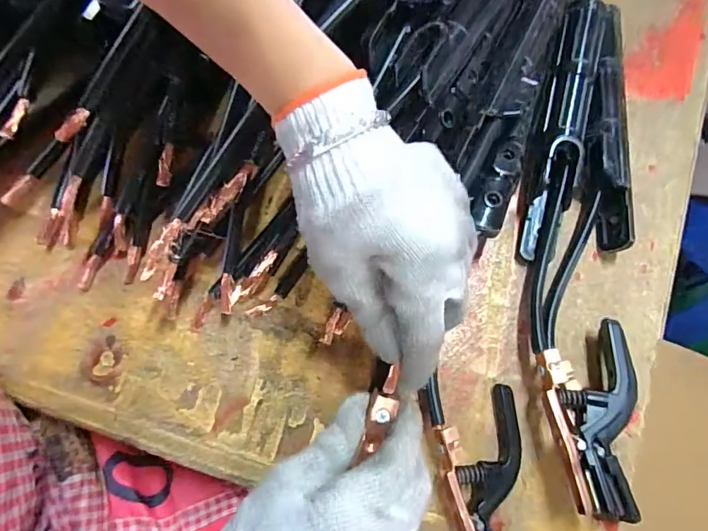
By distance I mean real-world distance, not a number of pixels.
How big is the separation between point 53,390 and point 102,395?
3.3cm

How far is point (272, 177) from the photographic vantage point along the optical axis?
1.158ft

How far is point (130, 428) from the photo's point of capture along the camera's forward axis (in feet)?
1.005

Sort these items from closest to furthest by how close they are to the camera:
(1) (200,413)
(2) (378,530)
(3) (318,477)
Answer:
(2) (378,530), (3) (318,477), (1) (200,413)

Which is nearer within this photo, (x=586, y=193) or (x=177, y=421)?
(x=177, y=421)

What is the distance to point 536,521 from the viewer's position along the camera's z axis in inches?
11.01

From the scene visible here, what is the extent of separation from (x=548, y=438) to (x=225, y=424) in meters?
0.211

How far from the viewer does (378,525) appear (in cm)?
21.5

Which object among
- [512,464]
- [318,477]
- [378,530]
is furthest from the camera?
[512,464]

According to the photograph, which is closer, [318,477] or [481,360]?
[318,477]

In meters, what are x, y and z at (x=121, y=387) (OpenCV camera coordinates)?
(-0.153, 0.081, 0.314)

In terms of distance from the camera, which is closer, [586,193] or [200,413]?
[200,413]

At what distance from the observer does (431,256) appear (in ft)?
0.672

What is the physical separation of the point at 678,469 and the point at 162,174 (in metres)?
0.455

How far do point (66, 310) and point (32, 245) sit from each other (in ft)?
0.185

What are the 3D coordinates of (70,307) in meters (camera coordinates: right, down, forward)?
(-0.195, 0.030, 0.333)

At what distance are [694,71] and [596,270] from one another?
0.194m

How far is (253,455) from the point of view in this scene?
11.74 inches

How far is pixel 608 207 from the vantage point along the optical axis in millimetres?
337

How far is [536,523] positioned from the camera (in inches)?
10.99

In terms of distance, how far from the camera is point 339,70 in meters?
0.222

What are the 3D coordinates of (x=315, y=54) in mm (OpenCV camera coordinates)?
(-17, -94, 220)
